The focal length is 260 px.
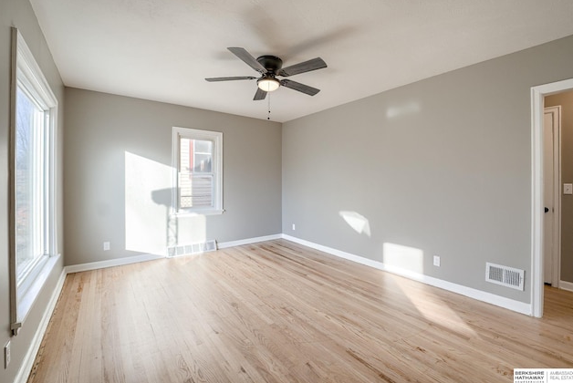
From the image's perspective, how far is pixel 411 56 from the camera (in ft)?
9.20

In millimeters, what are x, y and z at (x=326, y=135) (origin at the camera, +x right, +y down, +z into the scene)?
(746, -1056, 4916)

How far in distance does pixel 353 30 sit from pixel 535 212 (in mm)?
2495

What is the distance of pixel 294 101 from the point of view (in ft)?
14.4

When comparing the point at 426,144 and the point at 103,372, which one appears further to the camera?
the point at 426,144

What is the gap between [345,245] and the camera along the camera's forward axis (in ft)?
15.0

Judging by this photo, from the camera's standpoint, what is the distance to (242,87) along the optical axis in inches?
148

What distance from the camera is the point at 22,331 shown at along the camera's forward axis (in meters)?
1.79

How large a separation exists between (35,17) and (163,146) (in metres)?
2.44

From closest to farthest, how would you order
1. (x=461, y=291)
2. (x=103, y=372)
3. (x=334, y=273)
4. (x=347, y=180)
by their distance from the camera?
1. (x=103, y=372)
2. (x=461, y=291)
3. (x=334, y=273)
4. (x=347, y=180)

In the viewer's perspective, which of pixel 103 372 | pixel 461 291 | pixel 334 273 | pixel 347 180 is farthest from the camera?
pixel 347 180

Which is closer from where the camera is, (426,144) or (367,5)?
(367,5)

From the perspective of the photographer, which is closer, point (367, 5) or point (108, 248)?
point (367, 5)

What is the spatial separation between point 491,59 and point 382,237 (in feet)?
8.29

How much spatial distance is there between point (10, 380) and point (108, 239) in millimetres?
2798

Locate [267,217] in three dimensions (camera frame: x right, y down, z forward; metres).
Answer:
(-0.42, 0.58, 5.84)

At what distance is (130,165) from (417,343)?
4474mm

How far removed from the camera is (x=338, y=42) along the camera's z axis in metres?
2.54

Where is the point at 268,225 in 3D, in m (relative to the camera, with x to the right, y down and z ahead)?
(-0.40, 0.77, 5.87)

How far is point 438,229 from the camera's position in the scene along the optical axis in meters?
3.31

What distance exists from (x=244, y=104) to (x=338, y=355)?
13.0 ft

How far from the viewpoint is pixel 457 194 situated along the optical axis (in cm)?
314

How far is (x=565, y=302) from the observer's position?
2861 millimetres
